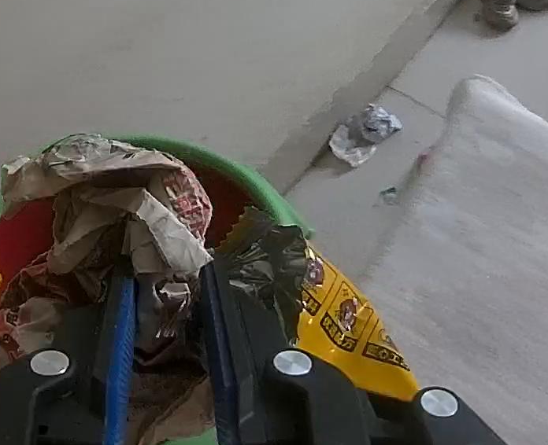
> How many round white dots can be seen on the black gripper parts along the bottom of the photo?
three dots
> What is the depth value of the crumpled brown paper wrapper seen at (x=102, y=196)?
11.6 cm.
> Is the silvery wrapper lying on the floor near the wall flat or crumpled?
Crumpled
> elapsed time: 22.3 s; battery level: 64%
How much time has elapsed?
22.3 s
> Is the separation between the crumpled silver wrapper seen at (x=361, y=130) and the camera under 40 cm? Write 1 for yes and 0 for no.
0
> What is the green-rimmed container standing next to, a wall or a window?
Wall
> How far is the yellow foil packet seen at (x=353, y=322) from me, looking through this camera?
12.4 cm.
